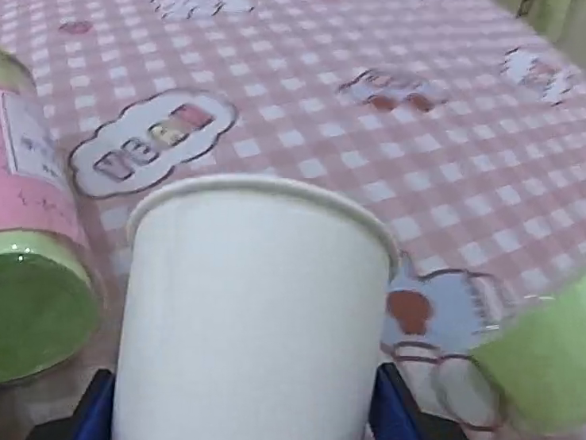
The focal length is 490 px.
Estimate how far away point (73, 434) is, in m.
0.08
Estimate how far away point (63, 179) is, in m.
0.16
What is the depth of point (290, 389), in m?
0.09
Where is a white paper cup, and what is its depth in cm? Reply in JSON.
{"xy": [258, 284], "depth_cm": 9.3}
